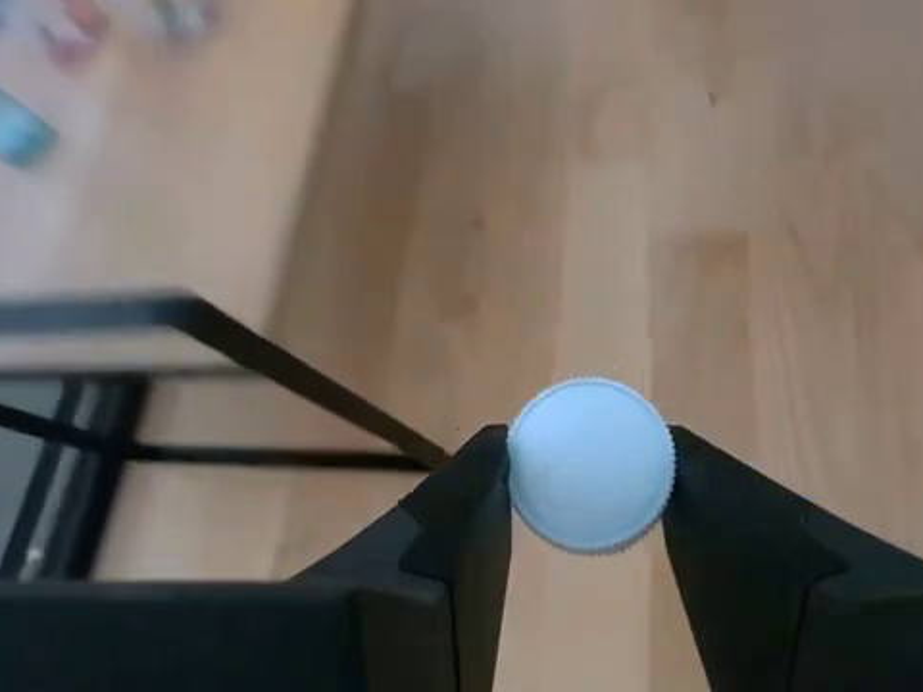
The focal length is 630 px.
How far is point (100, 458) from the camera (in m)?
0.346
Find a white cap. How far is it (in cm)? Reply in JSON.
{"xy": [593, 466], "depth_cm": 9.0}
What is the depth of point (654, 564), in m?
0.270
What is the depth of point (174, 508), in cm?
34.0
